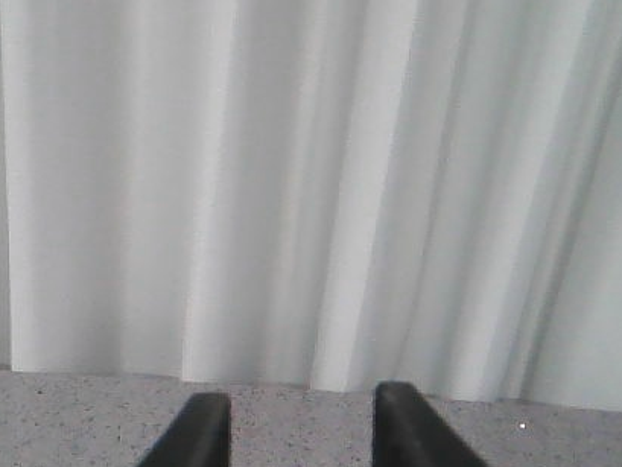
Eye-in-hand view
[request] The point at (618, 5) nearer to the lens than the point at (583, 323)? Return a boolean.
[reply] true
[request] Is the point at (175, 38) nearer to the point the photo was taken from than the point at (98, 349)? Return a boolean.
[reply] true
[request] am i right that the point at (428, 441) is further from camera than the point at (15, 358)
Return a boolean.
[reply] false
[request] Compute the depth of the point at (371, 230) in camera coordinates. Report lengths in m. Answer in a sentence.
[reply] The depth is 0.63 m.
